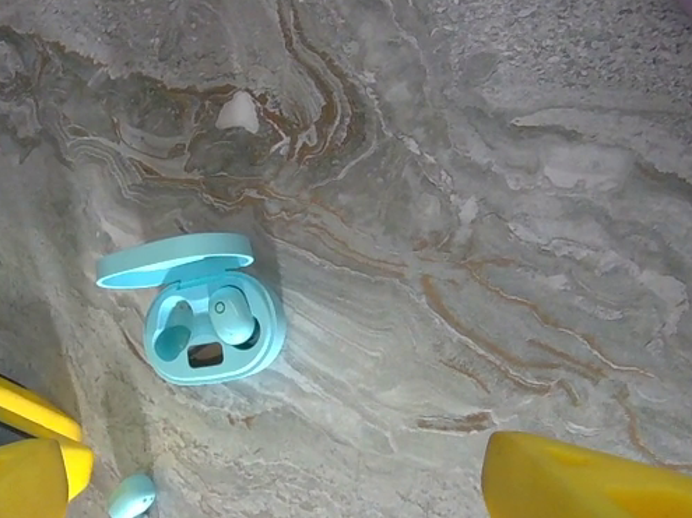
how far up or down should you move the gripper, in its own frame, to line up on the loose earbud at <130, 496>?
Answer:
Go 11.0 cm down.
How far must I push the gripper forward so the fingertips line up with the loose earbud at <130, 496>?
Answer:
Around 8.9 cm to go.
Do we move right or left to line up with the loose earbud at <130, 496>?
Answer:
Going by the photo, left.
